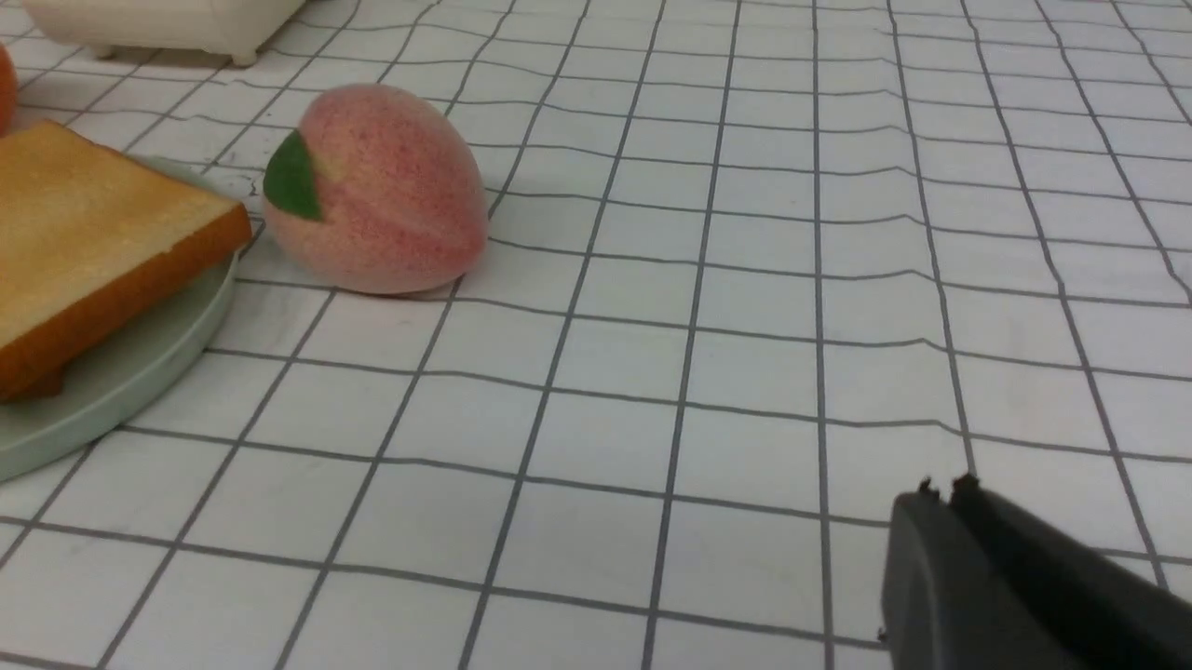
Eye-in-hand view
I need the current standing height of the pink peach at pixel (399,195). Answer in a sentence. Its top is 74 mm up.
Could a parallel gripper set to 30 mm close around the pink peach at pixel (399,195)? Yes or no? no
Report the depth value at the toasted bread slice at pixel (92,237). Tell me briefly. Close to 298 mm.
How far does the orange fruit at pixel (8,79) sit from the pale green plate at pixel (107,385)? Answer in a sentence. That's roughly 216 mm.
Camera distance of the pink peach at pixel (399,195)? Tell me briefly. About 292 mm from the camera.
